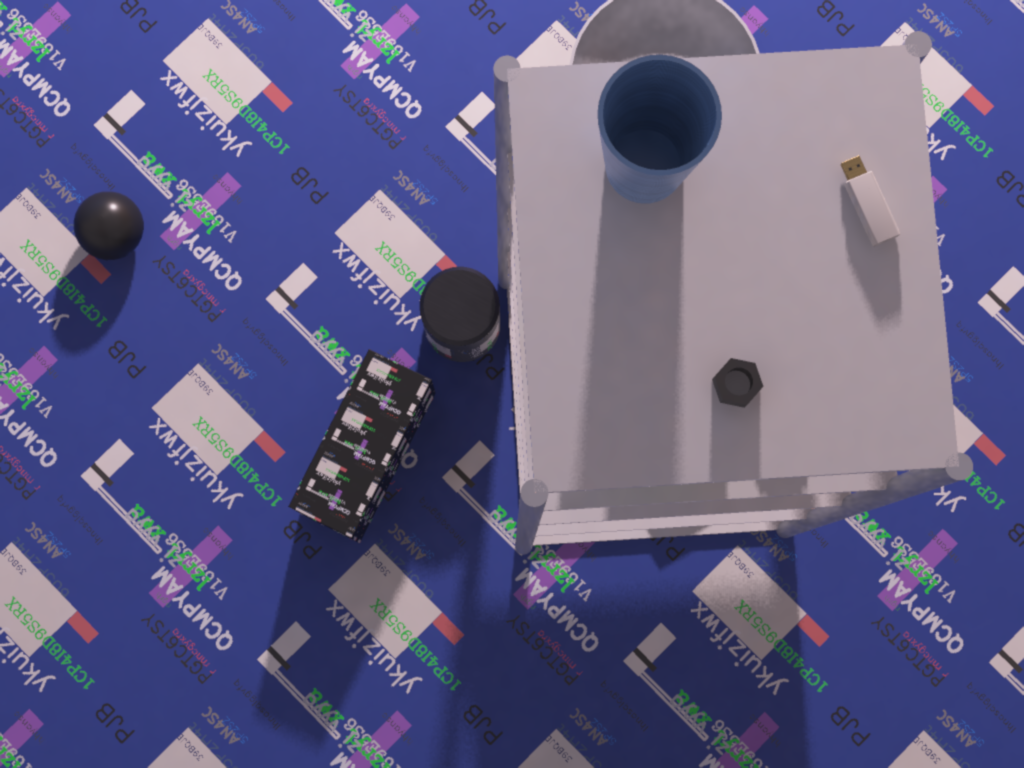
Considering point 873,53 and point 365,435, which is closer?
point 873,53

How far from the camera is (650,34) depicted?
5.887 feet

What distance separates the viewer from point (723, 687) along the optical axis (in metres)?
1.714

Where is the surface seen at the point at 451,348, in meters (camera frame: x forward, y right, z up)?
(1.673, -0.056, 0.033)

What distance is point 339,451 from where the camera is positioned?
164.8 centimetres

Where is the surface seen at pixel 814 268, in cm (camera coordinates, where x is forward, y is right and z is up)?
(108.3, 18.2, 7.0)

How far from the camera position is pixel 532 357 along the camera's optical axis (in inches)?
42.34

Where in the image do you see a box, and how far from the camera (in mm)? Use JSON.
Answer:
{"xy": [363, 446], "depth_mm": 1649}

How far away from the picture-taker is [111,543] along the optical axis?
68.15 inches

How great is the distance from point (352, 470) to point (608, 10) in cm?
52.1

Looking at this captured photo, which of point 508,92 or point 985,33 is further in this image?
point 985,33

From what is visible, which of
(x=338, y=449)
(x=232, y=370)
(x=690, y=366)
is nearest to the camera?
(x=690, y=366)

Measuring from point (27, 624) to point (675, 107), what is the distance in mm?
959

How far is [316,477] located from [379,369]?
11.5 cm

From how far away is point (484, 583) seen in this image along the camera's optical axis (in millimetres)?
1727

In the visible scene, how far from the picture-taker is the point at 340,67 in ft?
5.892

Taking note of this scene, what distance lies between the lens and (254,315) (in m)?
1.762

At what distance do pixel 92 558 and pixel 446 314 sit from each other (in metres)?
0.421

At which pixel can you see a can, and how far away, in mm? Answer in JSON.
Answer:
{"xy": [460, 313], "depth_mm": 1651}
